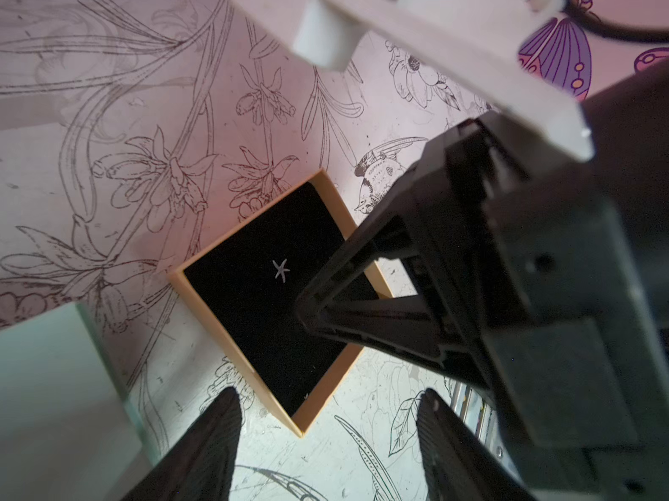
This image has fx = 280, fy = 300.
The remaining forward travel before the fingers are even with the box at <239, 285> is 4.6 centimeters.
Compared with the fingertips, the box at <239, 285> sits off to the side by 4.2 centimeters left.
